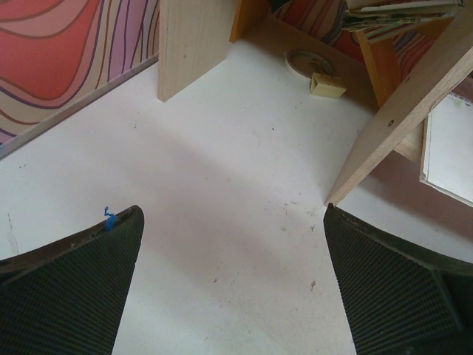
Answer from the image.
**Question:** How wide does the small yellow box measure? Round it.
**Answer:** Roughly 0.03 m.

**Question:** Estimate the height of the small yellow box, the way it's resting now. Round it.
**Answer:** Roughly 0.02 m.

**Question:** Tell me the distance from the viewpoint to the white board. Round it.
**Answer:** Roughly 0.23 m.

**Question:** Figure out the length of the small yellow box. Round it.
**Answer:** Roughly 0.05 m.

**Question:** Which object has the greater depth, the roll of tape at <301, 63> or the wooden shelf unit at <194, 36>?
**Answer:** The roll of tape.

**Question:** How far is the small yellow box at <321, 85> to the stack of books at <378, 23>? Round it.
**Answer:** Roughly 0.13 m.

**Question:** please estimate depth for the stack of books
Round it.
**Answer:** Roughly 0.34 m.

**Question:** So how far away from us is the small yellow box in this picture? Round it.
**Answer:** Roughly 0.45 m.

